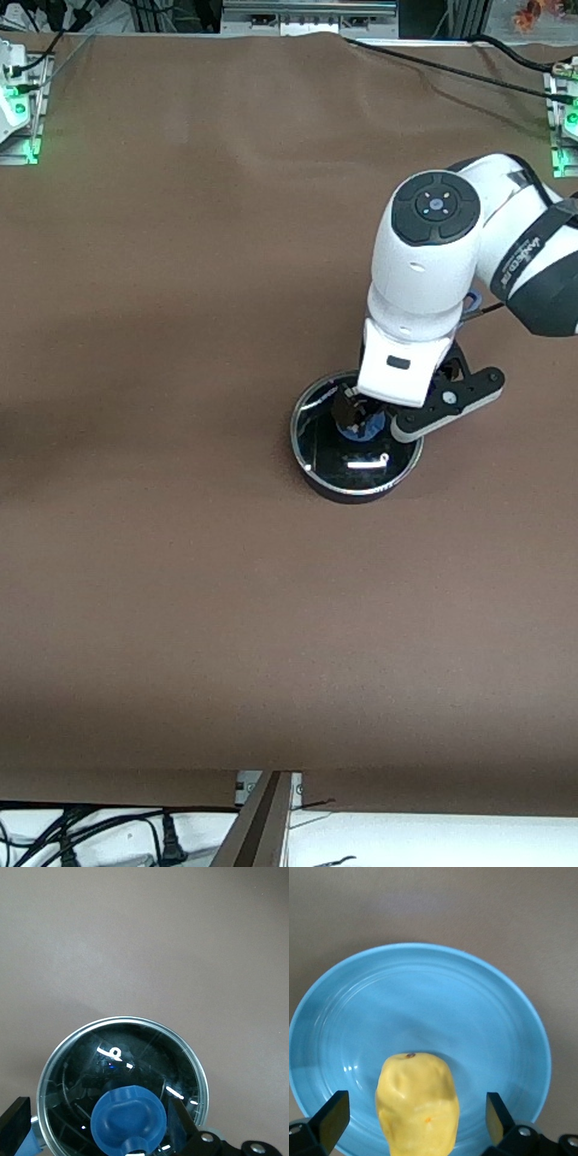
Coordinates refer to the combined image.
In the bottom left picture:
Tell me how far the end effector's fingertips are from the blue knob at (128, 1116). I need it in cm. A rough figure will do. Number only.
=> 4
